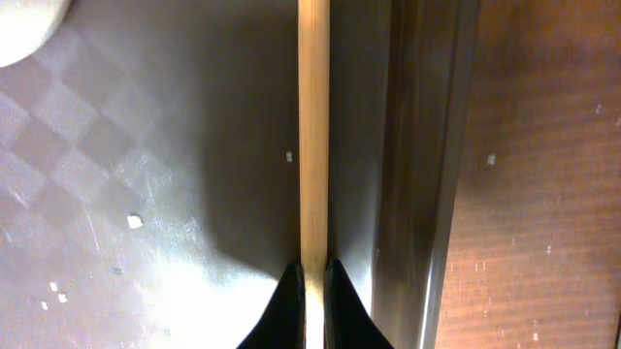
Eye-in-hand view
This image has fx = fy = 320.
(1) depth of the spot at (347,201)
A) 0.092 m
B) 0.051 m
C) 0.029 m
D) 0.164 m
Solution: A)
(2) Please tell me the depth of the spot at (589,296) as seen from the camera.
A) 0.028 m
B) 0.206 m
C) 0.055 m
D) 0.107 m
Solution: D)
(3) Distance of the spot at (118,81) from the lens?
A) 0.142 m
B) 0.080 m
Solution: B)
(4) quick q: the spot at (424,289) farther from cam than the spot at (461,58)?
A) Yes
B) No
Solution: A)
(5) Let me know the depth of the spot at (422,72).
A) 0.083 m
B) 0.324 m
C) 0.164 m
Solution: A)
